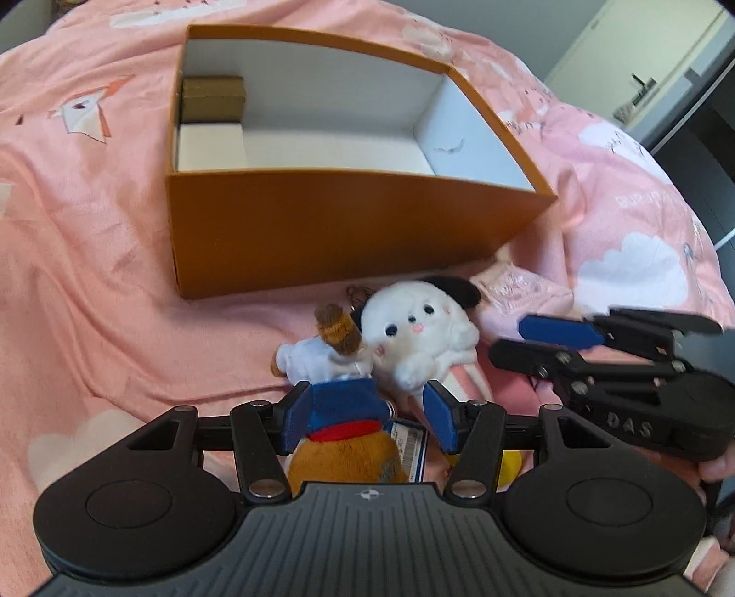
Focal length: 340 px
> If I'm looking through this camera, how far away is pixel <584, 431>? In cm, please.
7.5 cm
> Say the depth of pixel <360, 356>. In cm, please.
18.1 cm
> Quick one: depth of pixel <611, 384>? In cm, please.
12.1 cm
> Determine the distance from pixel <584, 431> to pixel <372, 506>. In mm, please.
61 mm
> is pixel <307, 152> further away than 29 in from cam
no
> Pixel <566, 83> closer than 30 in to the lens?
no
